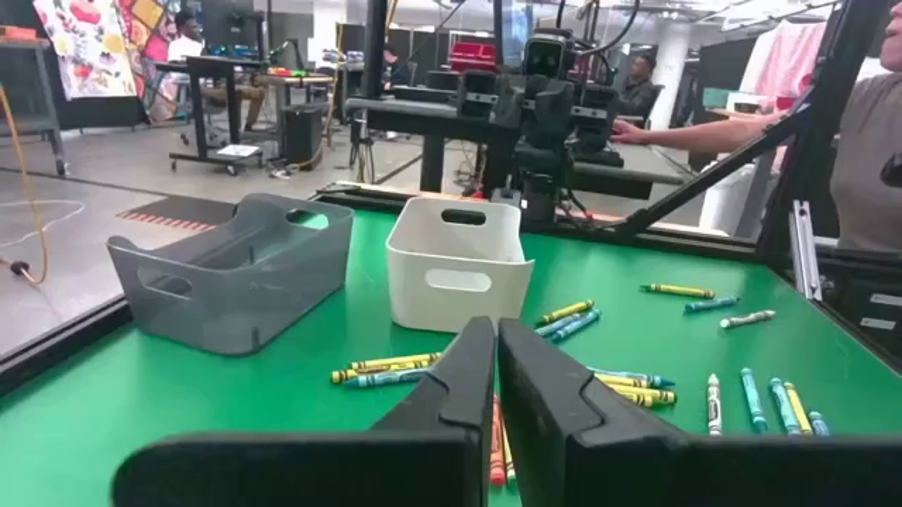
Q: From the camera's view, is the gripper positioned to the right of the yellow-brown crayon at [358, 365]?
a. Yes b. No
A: a. Yes
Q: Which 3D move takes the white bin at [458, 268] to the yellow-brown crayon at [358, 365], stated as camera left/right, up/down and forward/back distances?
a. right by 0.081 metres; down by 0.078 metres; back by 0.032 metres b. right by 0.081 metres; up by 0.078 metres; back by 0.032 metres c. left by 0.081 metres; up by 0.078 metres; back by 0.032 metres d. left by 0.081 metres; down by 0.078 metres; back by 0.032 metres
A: d. left by 0.081 metres; down by 0.078 metres; back by 0.032 metres
